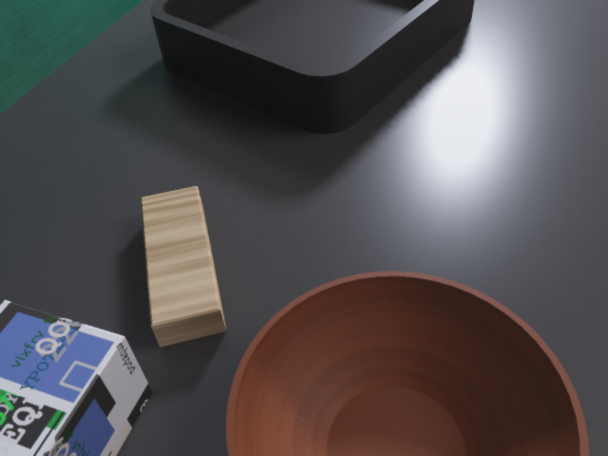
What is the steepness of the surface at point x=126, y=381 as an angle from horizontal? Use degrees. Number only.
90

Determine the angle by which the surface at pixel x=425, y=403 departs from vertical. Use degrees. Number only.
90

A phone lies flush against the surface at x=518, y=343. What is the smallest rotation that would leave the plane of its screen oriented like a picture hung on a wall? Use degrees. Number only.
29

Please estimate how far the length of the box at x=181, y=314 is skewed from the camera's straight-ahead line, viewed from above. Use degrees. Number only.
11

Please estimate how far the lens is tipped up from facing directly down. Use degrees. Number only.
44

